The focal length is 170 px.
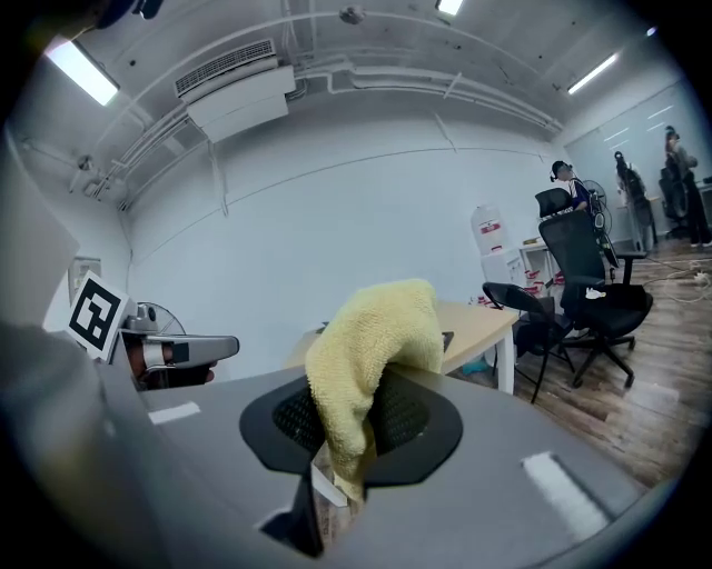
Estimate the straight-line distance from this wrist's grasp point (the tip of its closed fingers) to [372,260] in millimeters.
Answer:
1330

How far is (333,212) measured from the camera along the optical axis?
139.8 centimetres

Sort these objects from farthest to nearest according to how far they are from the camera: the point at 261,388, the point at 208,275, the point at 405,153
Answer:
the point at 405,153, the point at 208,275, the point at 261,388

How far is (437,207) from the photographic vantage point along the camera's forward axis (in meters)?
1.465

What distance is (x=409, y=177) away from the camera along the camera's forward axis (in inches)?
57.33

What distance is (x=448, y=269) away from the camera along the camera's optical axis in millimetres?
1453

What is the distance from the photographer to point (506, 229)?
48.86 inches

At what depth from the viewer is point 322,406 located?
7.4 centimetres

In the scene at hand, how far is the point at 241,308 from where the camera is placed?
130.9 cm

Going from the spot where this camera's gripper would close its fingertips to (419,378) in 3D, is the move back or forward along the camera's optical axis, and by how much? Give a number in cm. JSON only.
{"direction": "back", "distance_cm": 3.1}

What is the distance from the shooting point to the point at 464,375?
46.22 inches

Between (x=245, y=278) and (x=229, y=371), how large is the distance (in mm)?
935

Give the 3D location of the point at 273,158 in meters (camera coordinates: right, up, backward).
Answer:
(-0.845, 1.232, -1.379)

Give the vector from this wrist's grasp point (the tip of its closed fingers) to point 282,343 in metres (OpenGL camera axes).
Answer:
(-0.638, -0.503, -1.225)

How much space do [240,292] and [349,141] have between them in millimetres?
1808

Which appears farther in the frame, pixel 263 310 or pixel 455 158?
pixel 455 158

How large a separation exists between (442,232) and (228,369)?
243.4 centimetres

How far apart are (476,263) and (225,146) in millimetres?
3111

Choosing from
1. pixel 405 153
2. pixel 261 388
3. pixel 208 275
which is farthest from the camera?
pixel 405 153

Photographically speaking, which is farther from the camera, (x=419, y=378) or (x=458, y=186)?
(x=458, y=186)

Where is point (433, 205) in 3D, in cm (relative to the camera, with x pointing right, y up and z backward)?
(74.0, 72.3, -146.3)

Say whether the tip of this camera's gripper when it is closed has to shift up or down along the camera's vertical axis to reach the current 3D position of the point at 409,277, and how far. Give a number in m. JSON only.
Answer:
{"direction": "up", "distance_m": 0.075}

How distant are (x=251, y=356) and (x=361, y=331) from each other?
66.41 inches

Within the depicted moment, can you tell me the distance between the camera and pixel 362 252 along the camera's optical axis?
140.7cm

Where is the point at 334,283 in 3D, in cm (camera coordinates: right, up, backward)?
(-18.5, -3.4, -138.2)

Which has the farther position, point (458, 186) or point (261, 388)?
point (458, 186)

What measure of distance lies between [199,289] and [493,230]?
9.324ft
